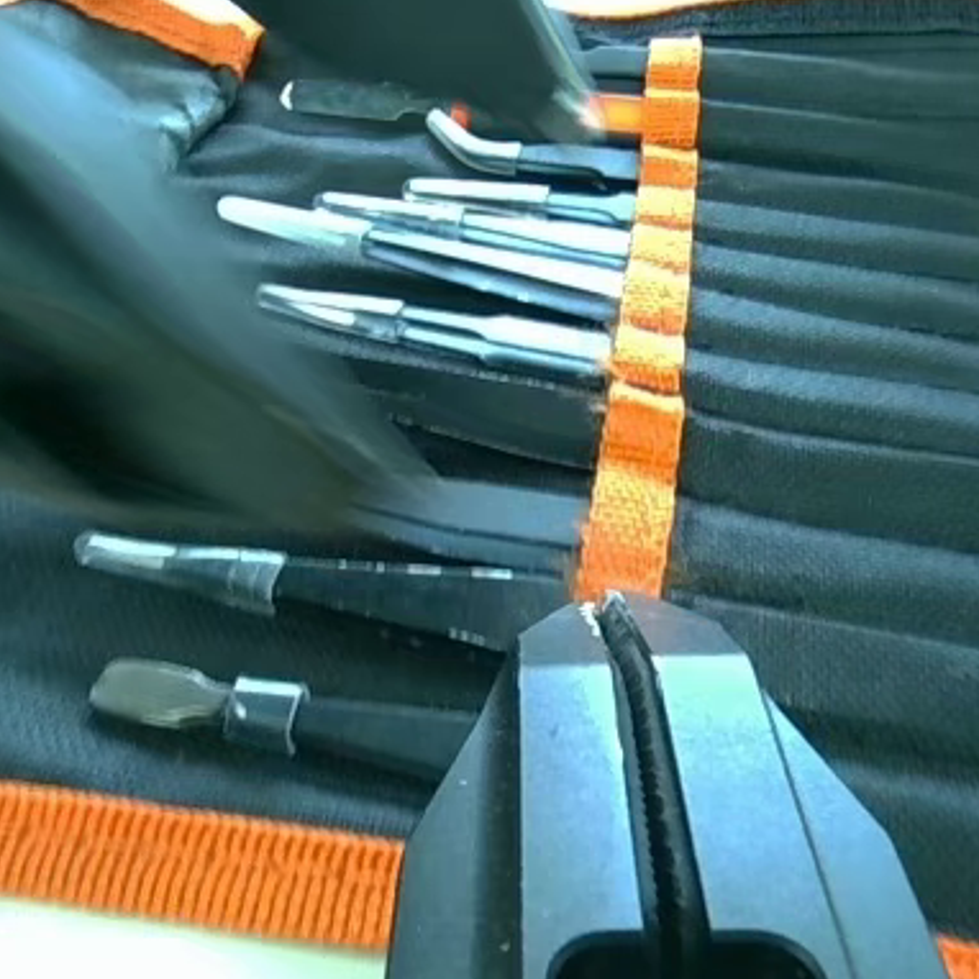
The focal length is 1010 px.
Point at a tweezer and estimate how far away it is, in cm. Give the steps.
Pixel: (572, 288)
Edges: (223, 219), (617, 298)
Apparent size = √((617 − 223)² + (298 − 219)²) = 402 px
Physical size ≈ 6.8 cm
Distance from the camera = focal length × physical size / apparent size = 1010 × 6.8 / 402 = 17.1 cm
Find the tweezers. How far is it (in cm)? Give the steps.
Pixel: (488, 196)
Edges: (403, 189), (633, 211)
Apparent size = √((633 − 403)² + (211 − 189)²) = 231 px
Physical size ≈ 4.0 cm
Distance from the camera = focal length × physical size / apparent size = 1010 × 4.0 / 231 = 17.5 cm
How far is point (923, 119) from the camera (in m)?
0.20
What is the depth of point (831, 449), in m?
0.14
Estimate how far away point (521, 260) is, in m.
0.16
